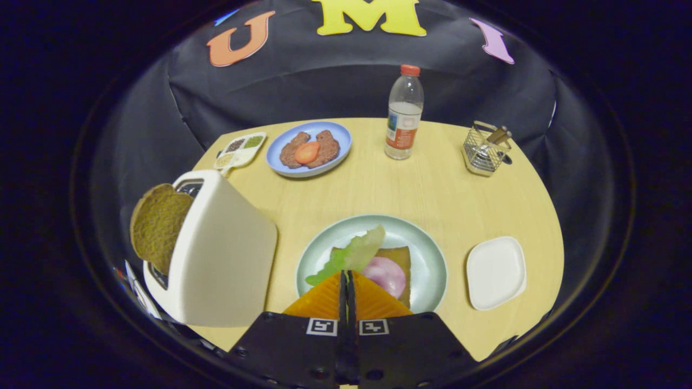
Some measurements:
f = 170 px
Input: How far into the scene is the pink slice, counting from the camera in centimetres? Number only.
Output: 19.8
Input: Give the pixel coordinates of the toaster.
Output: (x=222, y=254)
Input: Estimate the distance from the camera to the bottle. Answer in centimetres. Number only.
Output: 26.2
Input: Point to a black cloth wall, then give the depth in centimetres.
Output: (x=324, y=86), 48.5 centimeters
